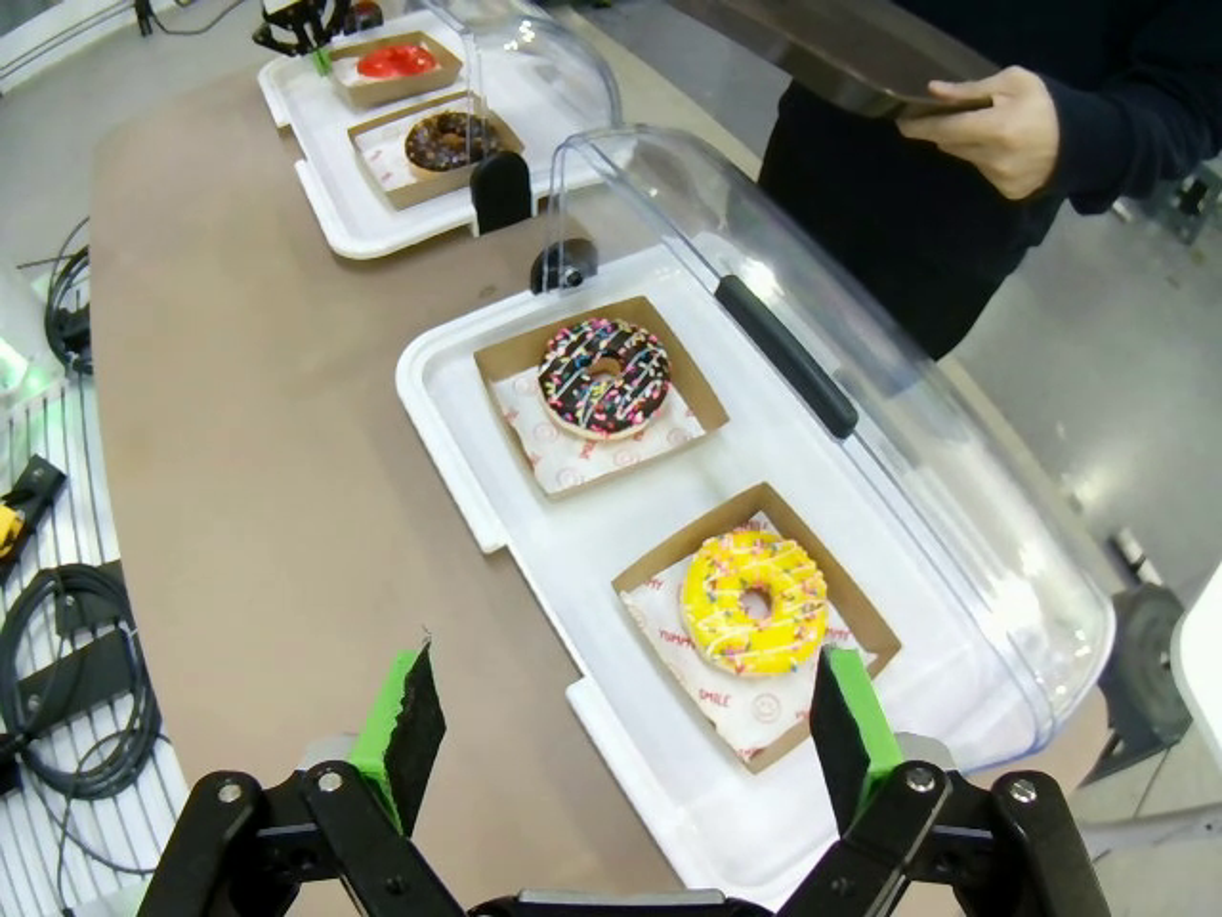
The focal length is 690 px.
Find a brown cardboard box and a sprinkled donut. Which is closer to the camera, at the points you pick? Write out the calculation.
Brown cardboard box: at (860, 612), depth ~ 41.7 cm
Sprinkled donut: at (592, 405), depth ~ 47.0 cm
Comparison: 41.7 < 47.0
Answer: brown cardboard box
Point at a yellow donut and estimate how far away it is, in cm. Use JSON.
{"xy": [745, 562], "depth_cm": 41.8}
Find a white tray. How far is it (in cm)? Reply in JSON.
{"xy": [739, 831], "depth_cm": 37.0}
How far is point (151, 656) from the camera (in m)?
0.394
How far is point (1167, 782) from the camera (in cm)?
110.6
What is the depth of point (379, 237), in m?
0.550
